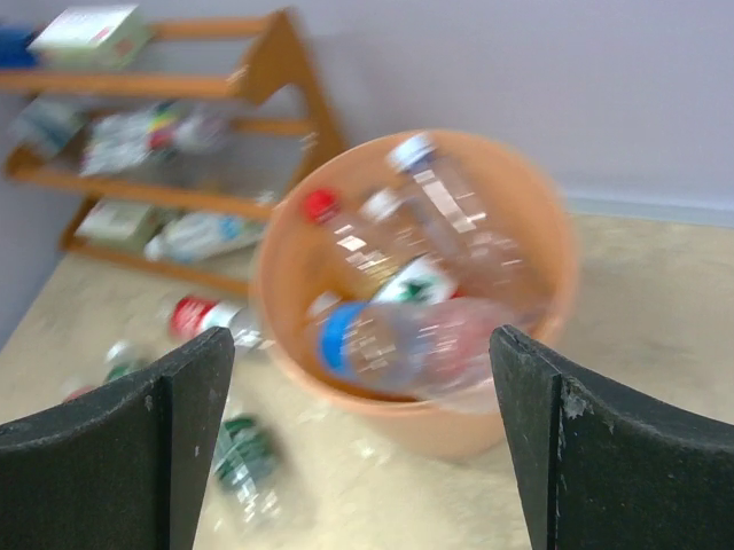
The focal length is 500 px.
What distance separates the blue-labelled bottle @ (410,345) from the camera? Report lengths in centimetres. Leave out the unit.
34.5
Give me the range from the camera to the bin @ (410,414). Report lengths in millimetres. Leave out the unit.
311
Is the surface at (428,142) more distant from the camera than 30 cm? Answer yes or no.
yes
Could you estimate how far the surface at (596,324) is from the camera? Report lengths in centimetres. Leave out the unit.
54.3
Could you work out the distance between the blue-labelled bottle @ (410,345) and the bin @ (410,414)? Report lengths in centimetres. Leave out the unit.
5.1
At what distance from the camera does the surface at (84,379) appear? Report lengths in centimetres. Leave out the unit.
69.4
